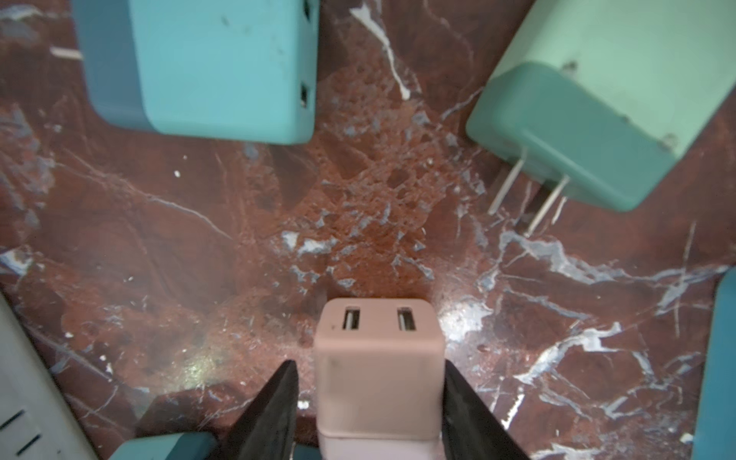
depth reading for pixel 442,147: 8.2 cm
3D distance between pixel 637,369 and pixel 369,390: 11.3 cm
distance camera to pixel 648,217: 8.7 cm
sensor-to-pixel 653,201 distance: 8.5 cm
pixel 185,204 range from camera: 9.0 cm
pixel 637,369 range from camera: 10.4 cm
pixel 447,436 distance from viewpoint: 8.2 cm
